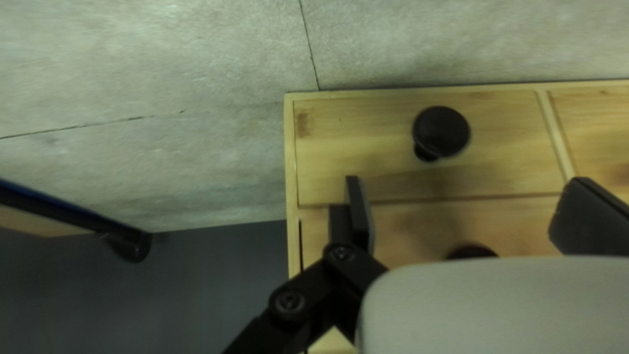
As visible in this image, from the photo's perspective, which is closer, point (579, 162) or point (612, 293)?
point (612, 293)

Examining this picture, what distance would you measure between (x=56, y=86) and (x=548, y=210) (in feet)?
0.937

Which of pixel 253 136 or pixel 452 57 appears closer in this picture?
pixel 452 57

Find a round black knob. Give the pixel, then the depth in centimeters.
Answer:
(440,131), 18.4 centimeters

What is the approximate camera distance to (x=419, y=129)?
0.186 m

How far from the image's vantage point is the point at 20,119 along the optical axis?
23.2cm

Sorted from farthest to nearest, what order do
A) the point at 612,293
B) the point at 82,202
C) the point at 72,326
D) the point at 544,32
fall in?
the point at 72,326 → the point at 82,202 → the point at 544,32 → the point at 612,293

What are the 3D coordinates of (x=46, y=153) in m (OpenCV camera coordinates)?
(-0.215, -0.020, 0.280)

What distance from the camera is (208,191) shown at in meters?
0.390

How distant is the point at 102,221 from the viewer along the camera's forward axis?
44.3cm

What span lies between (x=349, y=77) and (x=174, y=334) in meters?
0.478

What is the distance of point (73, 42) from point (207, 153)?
0.138 m

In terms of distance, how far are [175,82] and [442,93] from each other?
0.161 m

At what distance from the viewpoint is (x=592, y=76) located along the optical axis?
0.229 meters

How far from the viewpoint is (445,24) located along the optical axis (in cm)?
17.7

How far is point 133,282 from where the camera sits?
54.3cm

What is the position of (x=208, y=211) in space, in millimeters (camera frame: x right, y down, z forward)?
(-139, 43, 458)

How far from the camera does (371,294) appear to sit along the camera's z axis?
77mm
